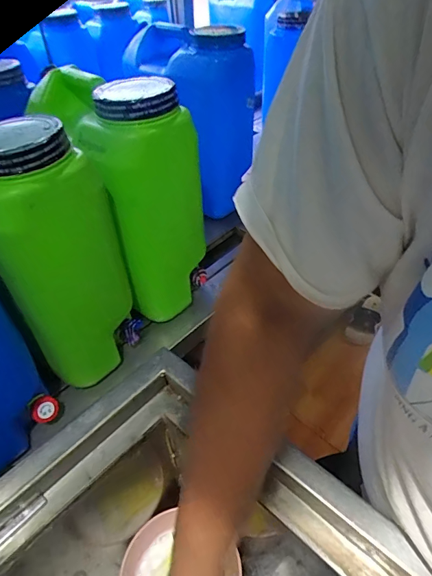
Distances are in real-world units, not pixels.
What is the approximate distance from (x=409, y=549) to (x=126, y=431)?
27.5 cm

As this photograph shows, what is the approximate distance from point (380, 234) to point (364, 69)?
0.081 m

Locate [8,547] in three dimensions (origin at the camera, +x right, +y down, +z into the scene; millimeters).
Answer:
(-182, 227, 342)

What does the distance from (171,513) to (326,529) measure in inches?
11.27

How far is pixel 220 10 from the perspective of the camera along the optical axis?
77.61 inches

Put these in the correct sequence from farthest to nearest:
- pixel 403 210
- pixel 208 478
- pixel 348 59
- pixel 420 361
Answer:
pixel 208 478
pixel 420 361
pixel 403 210
pixel 348 59

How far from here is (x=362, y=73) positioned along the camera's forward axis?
17.1cm

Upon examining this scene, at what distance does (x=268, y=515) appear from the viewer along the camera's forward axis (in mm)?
356

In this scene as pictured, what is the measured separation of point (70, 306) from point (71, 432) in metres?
0.289

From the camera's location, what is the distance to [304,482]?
0.344 meters

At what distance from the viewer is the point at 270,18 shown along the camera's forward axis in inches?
60.46

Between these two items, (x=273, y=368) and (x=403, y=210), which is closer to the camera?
(x=403, y=210)

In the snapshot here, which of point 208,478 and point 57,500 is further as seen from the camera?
point 57,500

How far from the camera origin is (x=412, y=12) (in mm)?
148

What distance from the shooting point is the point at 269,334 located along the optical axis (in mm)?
302

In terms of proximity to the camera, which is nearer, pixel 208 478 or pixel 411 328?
pixel 411 328

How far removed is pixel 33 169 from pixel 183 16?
113.3 cm

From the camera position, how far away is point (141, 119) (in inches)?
22.07

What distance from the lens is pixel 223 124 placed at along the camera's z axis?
0.950 m

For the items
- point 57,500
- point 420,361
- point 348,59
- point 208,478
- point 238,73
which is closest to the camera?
point 348,59

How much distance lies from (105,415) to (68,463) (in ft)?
0.185

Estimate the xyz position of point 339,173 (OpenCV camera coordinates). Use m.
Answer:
(0.064, -0.060, 0.203)

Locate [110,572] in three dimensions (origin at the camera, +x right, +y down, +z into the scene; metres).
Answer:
(-0.183, 0.492, 0.675)
